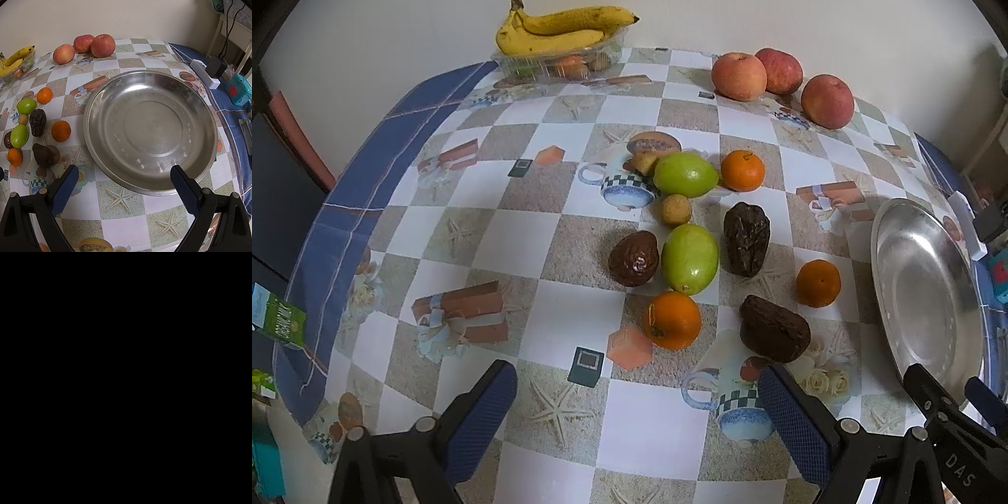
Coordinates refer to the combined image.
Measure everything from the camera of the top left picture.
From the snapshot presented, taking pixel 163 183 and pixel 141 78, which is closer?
pixel 163 183

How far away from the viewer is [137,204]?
144 mm

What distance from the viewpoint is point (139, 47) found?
359 millimetres

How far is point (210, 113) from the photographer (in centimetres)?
18.8

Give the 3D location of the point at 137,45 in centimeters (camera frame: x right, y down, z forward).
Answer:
(4.5, -29.8, 36.4)

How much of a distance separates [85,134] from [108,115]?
64mm

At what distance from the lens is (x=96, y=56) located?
310mm

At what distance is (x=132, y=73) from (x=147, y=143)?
0.144 metres

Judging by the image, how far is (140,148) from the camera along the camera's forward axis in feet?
0.614

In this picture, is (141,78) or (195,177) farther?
(141,78)

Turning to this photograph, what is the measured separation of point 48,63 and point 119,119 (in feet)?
1.226

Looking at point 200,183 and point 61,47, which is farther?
point 61,47

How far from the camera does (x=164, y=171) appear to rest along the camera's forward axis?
0.556 ft

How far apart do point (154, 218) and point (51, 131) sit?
21.2cm

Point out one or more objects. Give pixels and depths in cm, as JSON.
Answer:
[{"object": "steel bowl", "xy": [207, 123], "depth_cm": 18.9}]

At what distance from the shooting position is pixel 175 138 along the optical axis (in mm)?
198

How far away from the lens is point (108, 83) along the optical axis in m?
0.211

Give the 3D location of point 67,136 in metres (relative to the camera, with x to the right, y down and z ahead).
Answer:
(-0.095, 0.016, 0.177)
